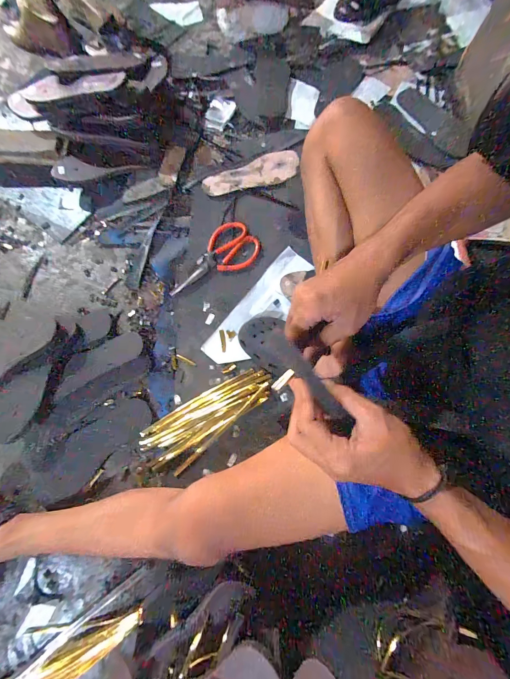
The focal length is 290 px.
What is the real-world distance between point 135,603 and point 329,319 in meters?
0.572

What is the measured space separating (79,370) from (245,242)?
43.9 cm

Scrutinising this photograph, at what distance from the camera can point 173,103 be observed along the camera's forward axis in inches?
28.67

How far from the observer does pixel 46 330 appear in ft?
2.032

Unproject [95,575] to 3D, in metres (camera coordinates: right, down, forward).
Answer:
(-0.280, 0.415, 0.515)

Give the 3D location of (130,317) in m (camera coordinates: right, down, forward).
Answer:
(-0.265, -0.046, 0.626)

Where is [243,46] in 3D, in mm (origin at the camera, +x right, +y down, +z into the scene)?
(-33, -839, 840)

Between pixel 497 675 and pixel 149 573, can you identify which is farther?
pixel 149 573

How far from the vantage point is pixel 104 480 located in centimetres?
54.2

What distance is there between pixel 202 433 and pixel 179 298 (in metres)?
0.283

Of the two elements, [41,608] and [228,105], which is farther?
[228,105]

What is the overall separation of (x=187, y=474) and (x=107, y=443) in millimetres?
172

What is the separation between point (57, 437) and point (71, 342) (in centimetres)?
19.0

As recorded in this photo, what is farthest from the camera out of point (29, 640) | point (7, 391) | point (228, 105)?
point (228, 105)

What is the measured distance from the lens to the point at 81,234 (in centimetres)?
67.4

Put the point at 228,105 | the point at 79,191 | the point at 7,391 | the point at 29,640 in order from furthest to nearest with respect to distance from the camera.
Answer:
the point at 228,105 > the point at 79,191 > the point at 7,391 > the point at 29,640

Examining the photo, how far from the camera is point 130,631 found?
0.473 metres

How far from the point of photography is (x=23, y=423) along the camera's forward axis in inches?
23.03

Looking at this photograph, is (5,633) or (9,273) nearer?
(5,633)

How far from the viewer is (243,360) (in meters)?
0.581

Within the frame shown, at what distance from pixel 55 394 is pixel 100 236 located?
1.179 feet

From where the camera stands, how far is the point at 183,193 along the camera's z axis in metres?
0.680

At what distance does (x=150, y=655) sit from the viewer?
44.0 centimetres
